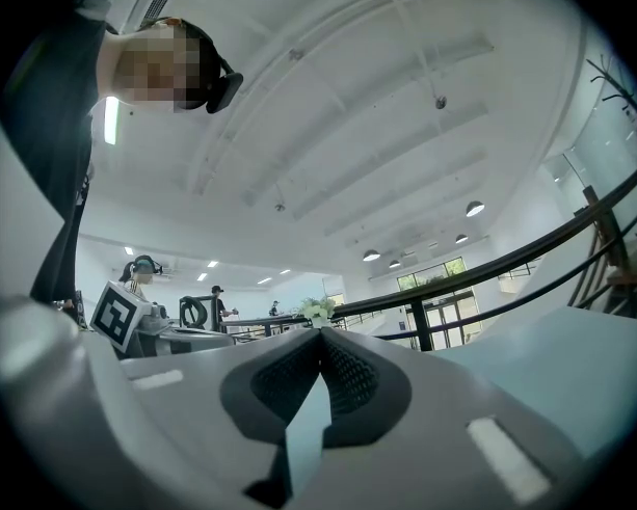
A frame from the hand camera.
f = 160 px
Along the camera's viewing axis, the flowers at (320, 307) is 67cm out.
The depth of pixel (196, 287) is 513cm.
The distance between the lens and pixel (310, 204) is 370cm.
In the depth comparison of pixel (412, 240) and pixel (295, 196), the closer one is pixel (295, 196).
